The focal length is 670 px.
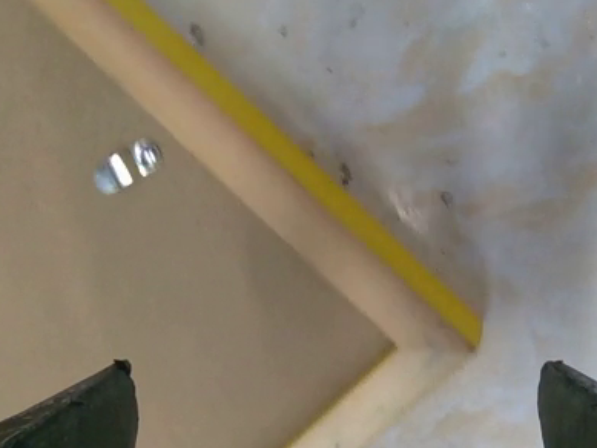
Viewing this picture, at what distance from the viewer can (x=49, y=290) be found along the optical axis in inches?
9.14

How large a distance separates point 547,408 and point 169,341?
130 millimetres

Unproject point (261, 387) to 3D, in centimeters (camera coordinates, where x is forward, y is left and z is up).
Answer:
(21.7, 1.2, -5.4)

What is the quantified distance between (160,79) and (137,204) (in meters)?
0.047

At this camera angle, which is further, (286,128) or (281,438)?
(281,438)

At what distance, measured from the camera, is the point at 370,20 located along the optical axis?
0.581 ft

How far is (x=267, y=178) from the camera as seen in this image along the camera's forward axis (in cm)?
18.3

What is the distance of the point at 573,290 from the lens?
177 millimetres

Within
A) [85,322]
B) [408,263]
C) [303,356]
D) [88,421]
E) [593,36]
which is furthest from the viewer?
[85,322]

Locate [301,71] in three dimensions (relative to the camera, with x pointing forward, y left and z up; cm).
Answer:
(18.6, -0.1, 4.1)

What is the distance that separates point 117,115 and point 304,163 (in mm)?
61

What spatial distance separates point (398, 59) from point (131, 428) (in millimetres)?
113

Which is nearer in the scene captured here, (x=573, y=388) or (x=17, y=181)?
(x=573, y=388)

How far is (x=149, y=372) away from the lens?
22.9 cm

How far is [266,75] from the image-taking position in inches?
7.48

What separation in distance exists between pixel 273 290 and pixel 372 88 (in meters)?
0.067

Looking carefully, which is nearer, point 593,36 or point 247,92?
point 593,36

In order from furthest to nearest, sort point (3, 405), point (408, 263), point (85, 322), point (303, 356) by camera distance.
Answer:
point (3, 405), point (85, 322), point (303, 356), point (408, 263)

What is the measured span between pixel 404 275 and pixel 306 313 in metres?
0.038

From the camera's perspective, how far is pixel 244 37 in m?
0.190

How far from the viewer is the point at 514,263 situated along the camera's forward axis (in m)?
0.181

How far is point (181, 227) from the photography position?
0.211 m

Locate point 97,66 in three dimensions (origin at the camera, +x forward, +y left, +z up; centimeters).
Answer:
(20.2, 5.8, 4.5)
